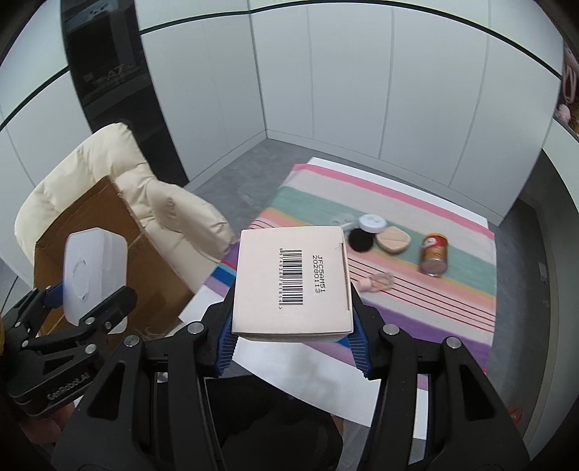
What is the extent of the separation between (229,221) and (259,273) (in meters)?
1.074

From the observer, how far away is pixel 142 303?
0.929ft

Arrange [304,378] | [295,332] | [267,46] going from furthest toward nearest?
[267,46]
[304,378]
[295,332]

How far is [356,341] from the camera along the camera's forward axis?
0.078 meters

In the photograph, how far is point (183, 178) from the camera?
120.2 centimetres

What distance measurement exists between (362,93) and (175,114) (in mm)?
1007

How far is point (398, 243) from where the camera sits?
0.386 meters

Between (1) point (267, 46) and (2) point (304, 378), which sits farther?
(1) point (267, 46)

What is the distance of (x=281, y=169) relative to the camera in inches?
53.87

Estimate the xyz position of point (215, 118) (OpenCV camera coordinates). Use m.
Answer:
(-0.457, -0.669, 1.192)

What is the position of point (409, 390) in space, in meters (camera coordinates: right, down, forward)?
(0.033, 0.045, 0.043)

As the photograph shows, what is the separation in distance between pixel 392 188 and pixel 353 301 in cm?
50.7

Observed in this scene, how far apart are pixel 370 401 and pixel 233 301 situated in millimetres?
300

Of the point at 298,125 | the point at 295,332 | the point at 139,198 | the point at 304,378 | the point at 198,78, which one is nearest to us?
the point at 295,332

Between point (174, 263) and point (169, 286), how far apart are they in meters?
0.174

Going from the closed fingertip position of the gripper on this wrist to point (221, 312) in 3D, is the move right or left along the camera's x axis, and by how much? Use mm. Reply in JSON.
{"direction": "left", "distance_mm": 29}

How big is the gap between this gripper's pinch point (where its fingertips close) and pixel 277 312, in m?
0.047

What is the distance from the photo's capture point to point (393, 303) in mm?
336

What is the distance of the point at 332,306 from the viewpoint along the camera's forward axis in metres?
0.083

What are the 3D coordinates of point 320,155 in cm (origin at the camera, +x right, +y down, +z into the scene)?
(20.4, -48.4, 143.2)

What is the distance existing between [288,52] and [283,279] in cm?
142.9

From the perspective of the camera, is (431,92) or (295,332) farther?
(431,92)

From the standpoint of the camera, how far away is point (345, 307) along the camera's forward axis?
83mm

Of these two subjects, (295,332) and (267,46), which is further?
(267,46)

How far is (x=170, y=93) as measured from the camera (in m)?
0.865

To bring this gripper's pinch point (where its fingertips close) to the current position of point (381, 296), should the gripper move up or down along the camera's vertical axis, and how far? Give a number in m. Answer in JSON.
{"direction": "down", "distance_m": 0.079}

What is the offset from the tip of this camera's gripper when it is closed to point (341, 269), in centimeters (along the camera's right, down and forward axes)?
(2.0, -2.0, -3.9)
